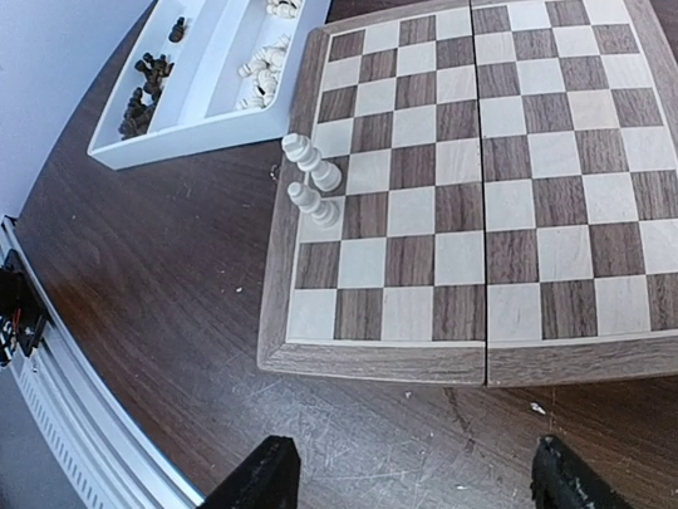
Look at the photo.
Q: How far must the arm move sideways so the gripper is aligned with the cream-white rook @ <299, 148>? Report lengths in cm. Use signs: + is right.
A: -6.2
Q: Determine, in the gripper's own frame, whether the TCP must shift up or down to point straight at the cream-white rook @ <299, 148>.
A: up
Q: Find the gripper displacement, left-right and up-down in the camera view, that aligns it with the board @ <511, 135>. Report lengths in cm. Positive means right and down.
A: 6.4, -4.1
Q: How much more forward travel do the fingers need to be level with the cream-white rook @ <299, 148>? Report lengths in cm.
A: 17.3
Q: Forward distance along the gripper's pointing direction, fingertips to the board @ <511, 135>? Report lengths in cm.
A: 19.2
